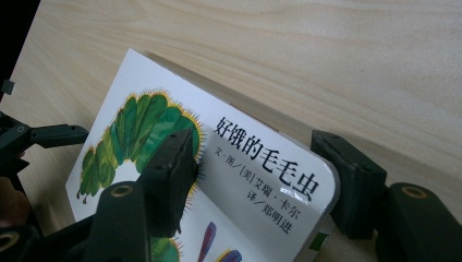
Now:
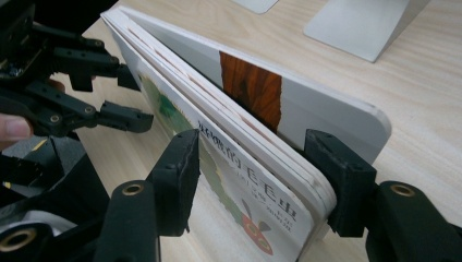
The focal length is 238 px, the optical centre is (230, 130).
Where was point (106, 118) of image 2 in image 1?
moved
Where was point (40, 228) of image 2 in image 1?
on the gripper
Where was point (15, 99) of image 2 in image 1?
out of view
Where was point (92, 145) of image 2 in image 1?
[32, 198]
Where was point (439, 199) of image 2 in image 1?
hidden
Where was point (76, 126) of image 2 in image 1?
moved
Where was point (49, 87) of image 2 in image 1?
moved
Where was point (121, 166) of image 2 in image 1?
[55, 219]
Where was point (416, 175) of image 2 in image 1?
hidden
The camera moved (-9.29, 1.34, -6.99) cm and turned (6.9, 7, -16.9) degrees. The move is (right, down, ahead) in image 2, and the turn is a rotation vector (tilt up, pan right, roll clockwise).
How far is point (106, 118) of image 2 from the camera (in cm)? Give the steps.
Match in image 1: it moved, so can't triangulate
Depth by eye ~ 19.1 cm
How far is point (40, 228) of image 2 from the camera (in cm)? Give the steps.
Match in image 1: it moves with the camera, so can't triangulate
Depth by eye ~ 5.5 cm
